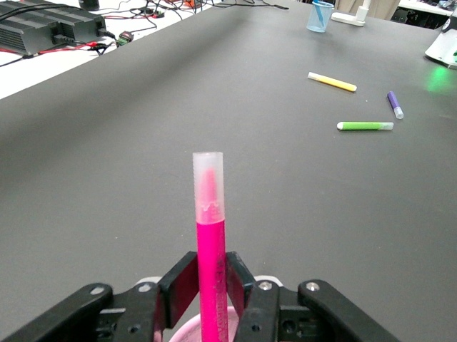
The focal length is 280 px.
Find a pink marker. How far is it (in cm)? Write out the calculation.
Pixel: (211, 250)
Opposite edges: (197, 247), (225, 246)
Size in the image = sqrt((225 - 197)^2 + (247 - 246)^2) = 28 px
Real size: about 1.4 cm
Depth = focal length * real size / size in the image = 280 * 1.4 / 28 = 14.0 cm
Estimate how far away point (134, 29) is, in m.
0.892
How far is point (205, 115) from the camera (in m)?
0.546
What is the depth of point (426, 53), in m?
1.077
